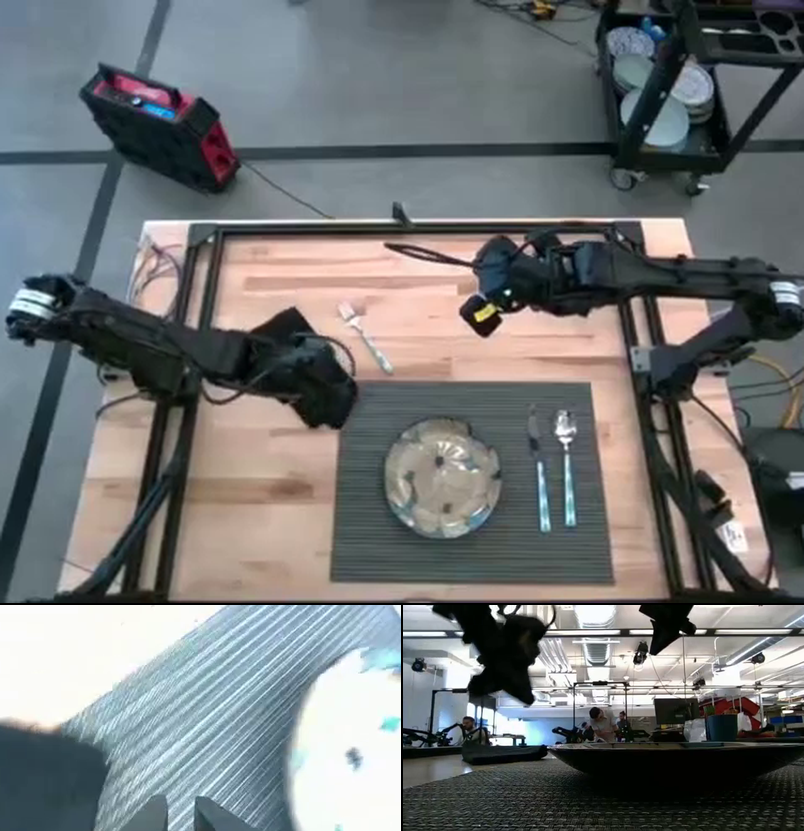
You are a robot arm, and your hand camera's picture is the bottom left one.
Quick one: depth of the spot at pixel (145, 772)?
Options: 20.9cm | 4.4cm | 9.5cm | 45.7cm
20.9cm
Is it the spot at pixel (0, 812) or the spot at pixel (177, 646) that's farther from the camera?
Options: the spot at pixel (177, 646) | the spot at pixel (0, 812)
the spot at pixel (177, 646)
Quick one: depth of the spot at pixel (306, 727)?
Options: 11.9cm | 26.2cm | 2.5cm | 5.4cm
26.2cm
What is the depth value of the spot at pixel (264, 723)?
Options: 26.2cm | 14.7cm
26.2cm
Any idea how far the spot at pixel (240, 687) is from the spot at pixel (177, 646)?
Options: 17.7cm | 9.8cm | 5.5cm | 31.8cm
5.5cm
